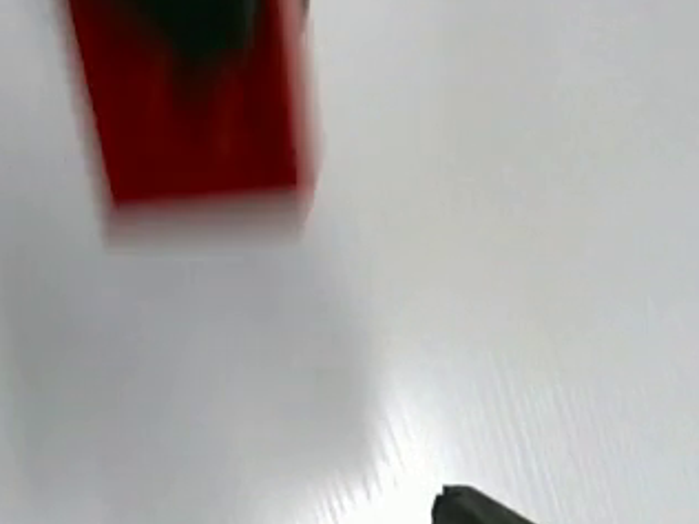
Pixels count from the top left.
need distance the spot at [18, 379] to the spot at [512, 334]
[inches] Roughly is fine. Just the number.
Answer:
8
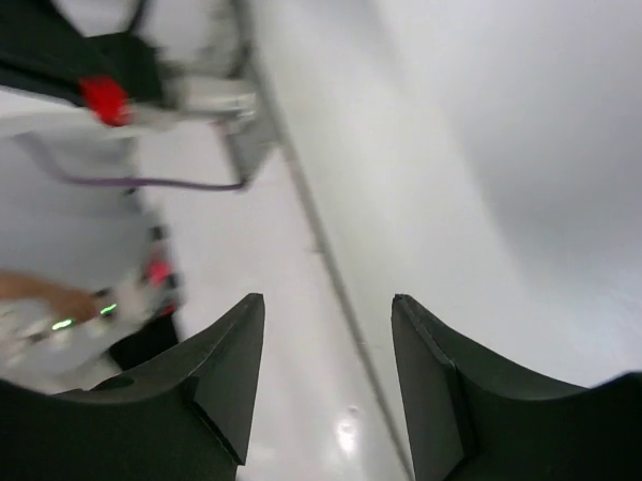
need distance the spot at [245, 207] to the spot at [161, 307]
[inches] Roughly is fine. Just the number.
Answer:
22
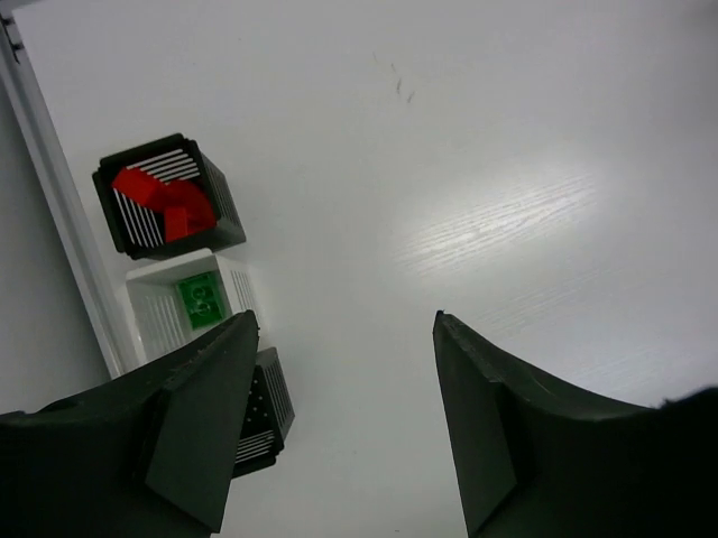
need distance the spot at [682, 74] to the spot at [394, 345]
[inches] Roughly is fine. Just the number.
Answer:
17
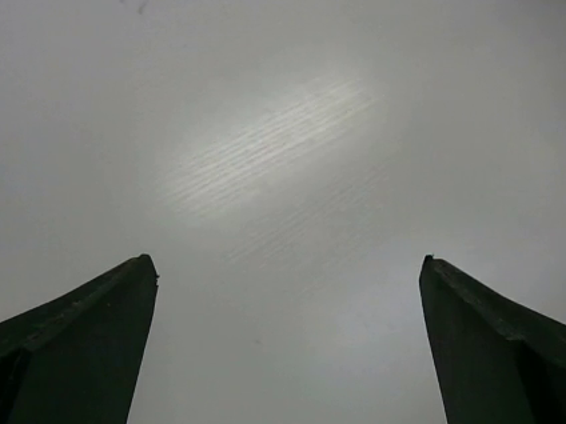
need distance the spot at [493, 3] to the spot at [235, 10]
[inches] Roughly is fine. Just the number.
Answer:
10
